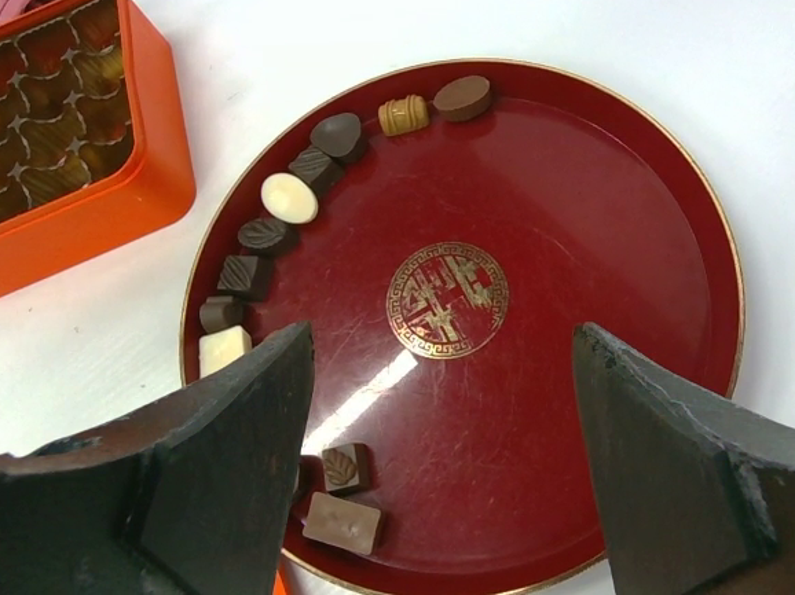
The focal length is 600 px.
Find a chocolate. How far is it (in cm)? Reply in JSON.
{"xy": [341, 525], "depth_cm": 28.5}
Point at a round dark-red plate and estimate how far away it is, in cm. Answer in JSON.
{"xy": [528, 216], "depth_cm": 34.7}
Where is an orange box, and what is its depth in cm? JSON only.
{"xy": [39, 110], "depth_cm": 42.1}
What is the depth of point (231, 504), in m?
0.092
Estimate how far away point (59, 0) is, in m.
0.427
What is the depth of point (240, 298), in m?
0.355
